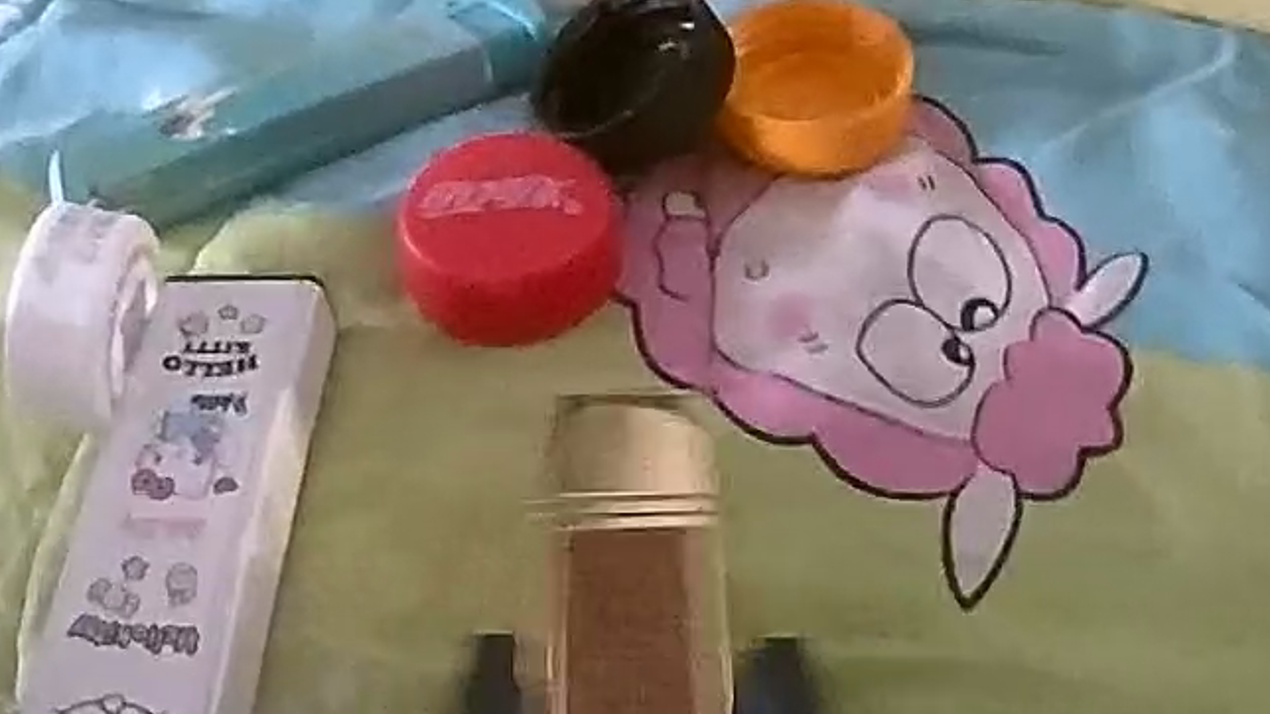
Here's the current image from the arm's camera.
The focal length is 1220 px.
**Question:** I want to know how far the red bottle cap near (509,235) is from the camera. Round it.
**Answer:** 16 cm

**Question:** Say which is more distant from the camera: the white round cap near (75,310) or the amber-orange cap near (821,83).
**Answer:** the amber-orange cap

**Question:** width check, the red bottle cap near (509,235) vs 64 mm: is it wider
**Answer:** no

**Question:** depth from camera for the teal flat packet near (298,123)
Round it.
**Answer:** 17 cm

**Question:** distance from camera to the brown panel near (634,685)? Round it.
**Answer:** 11 cm

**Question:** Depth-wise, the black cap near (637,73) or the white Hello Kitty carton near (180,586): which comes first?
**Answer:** the white Hello Kitty carton

